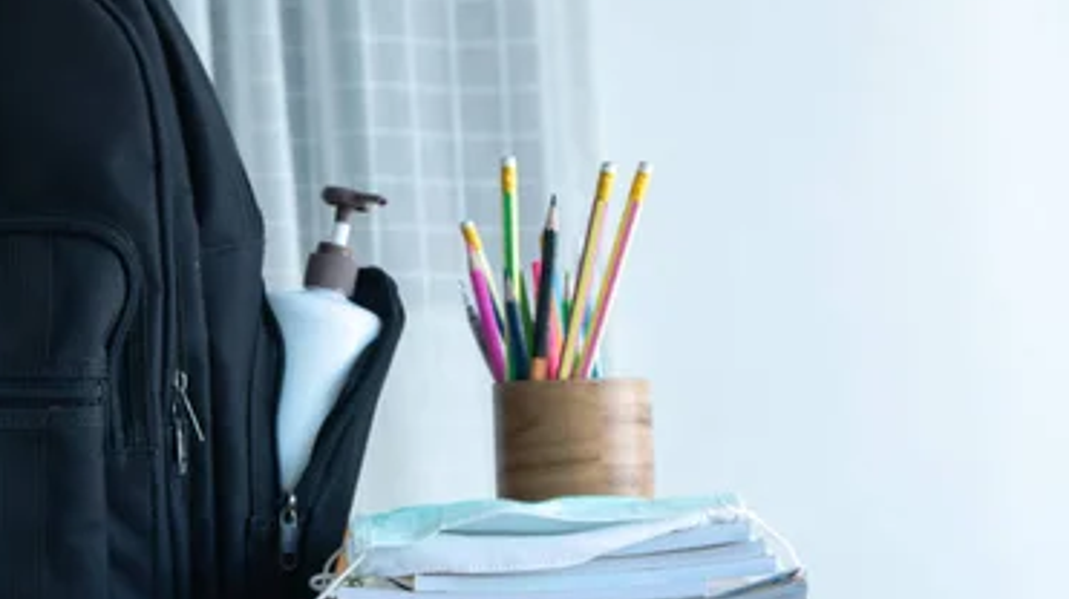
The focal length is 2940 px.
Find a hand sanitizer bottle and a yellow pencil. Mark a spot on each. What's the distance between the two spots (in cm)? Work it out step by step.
Hand sanitizer bottle: at (321, 338), depth ≈ 149.8 cm
Yellow pencil: at (586, 266), depth ≈ 157.8 cm
Difference across the image ≈ 15.0 cm
Depth difference = 157.8 - 149.8 = 8.0 cm
Total distance = √(difference across the image² + depth difference²) = √(15.0² + 8.0²) = 17.0 cm
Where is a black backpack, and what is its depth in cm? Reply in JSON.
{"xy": [82, 321], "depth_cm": 140.2}
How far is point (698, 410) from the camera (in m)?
1.992
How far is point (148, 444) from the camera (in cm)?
141.9
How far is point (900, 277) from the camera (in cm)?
199.4
